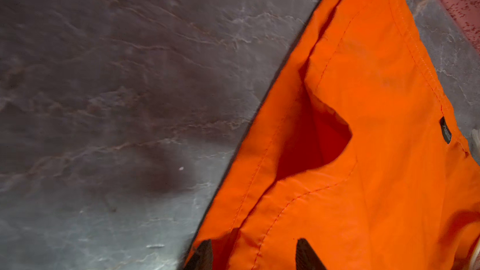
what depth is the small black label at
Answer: 24.0 cm
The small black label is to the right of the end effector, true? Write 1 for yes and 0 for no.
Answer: 1
